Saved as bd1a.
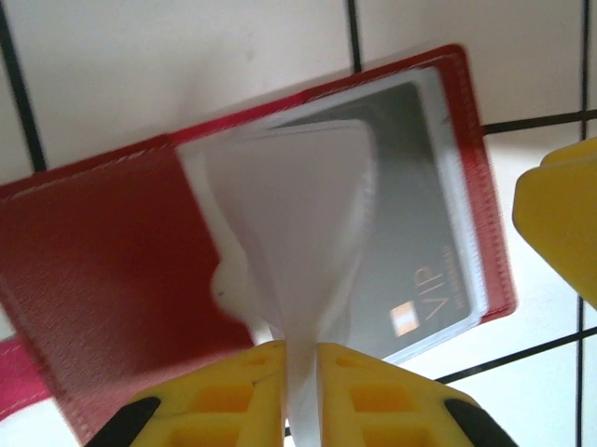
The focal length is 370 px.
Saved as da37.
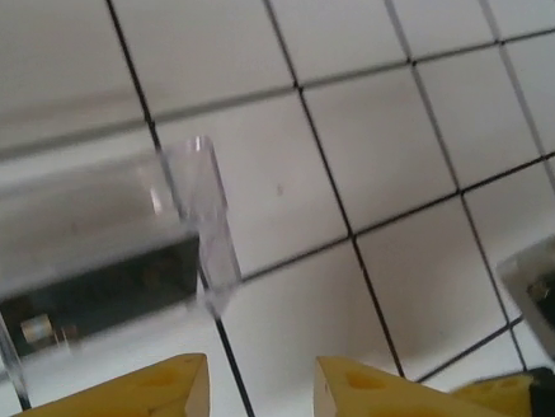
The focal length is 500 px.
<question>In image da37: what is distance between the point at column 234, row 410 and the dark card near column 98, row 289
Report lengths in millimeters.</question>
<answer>108 mm</answer>
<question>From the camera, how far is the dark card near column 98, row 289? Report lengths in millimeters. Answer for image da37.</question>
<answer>207 mm</answer>
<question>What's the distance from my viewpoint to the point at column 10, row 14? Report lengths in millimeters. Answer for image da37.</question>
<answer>250 mm</answer>
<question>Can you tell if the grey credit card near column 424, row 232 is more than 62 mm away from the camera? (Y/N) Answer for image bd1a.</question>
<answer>Y</answer>
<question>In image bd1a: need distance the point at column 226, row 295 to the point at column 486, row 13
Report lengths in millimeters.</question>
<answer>136 mm</answer>
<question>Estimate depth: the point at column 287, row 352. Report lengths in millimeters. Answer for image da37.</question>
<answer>286 mm</answer>
